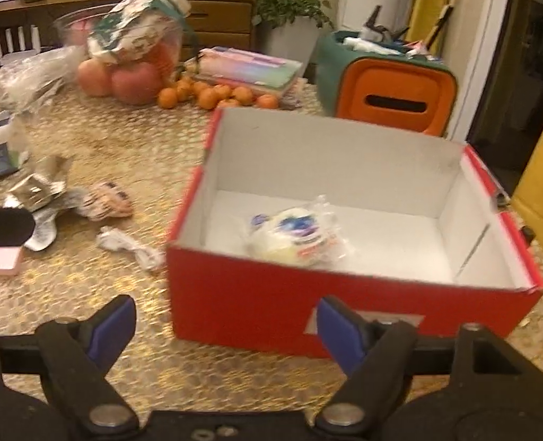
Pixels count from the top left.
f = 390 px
which of point (x=6, y=10) and the silver packet at pixel (x=35, y=192) does the camera see from farther away
If something is missing from the image, reply "not visible". Point (x=6, y=10)
Pick the farther one: point (x=297, y=261) or point (x=322, y=80). Point (x=322, y=80)
Point (x=159, y=89) and point (x=371, y=67): which of them is farther from the lens? Point (x=159, y=89)
If I drew a straight line from point (x=25, y=29) to the wrapped white packet at pixel (x=292, y=237), how long would it be? Answer in inches. If something is missing from the image, reply "not visible". Approximately 79.5 inches
I'd like to know which is nearer the camera: the patterned wrapper at pixel (x=107, y=199) or point (x=485, y=338). If something is missing from the image, reply "not visible". Point (x=485, y=338)
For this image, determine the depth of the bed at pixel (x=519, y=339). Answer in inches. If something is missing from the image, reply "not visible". not visible
